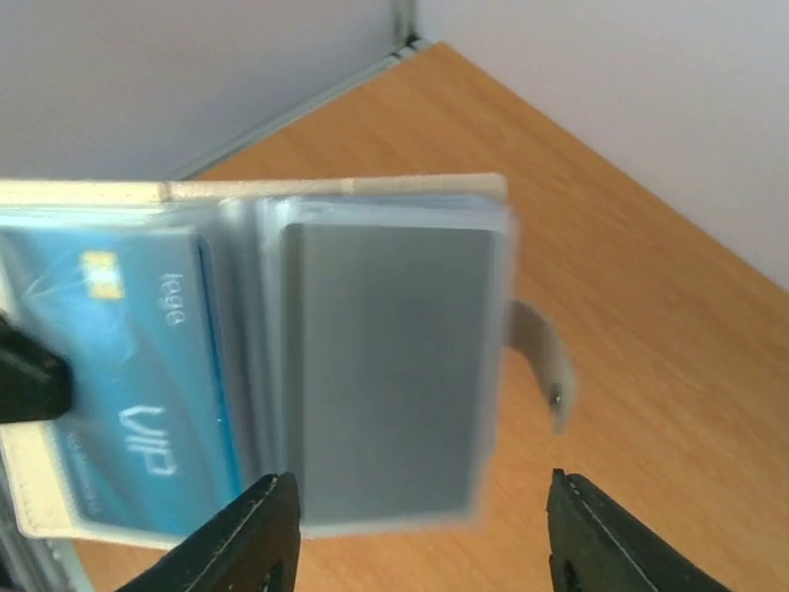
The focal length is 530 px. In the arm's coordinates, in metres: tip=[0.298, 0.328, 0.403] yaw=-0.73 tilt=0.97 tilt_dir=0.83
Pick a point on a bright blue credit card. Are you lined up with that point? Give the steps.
Bright blue credit card: at (113, 299)
Going straight down, the gripper lands at: (417, 588)
Gap right in the picture ≈ -0.070 m
Gap up in the picture ≈ 0.044 m
Picture right, in the arm's axes = (cos(yaw), sin(yaw)) = (cos(-0.73), sin(-0.73)) = (0.745, -0.667)
Picture up, in the arm's axes = (-sin(yaw), cos(yaw)) = (0.667, 0.745)
Move = gap right × picture right + gap up × picture up = -0.070 × (0.745, -0.667) + 0.044 × (0.667, 0.745) = (-0.023, 0.079) m
Goal = tip + move = (0.298, 0.328) + (-0.023, 0.079) = (0.275, 0.407) m
Length of the move = √((-0.023)² + 0.079²) = 0.082 m
Lined up (within 0.02 m)? 0.082 ≥ 0.02, so no
